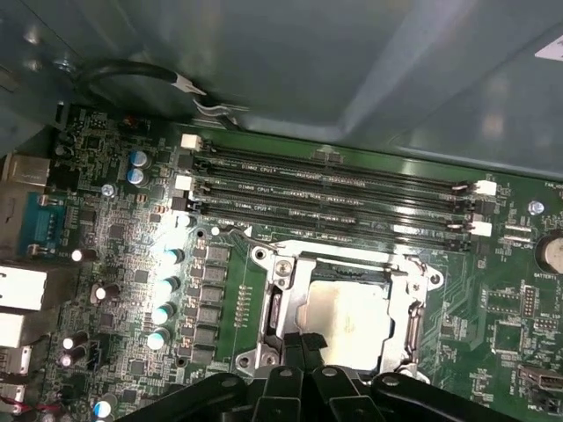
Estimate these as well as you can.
[request] Find the distance between the spot at pixel (333, 368) and the camera.
[reply] 11.7 centimetres
[request] In three-dimensional space, how far apart are the spot at pixel (537, 388) and the spot at pixel (331, 109)?
[reply] 18.3 centimetres
[request] The spot at pixel (223, 265) and the board at (123, 264): distance?
[reply] 5.1 centimetres
[request] Distance of the board at (123, 264) from the lens?
[reply] 17.8 centimetres
